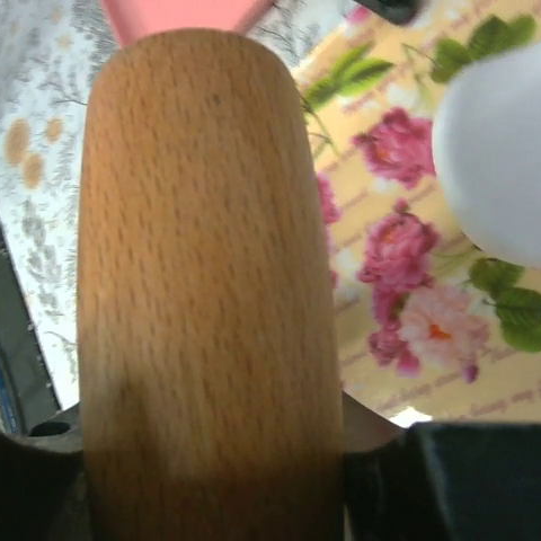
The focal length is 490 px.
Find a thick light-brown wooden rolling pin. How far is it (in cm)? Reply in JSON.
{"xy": [210, 383], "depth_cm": 5.3}
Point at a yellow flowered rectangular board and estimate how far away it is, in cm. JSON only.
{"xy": [482, 338], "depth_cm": 17.7}
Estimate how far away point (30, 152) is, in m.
0.392
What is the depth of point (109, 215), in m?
0.060
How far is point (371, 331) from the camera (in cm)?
20.2
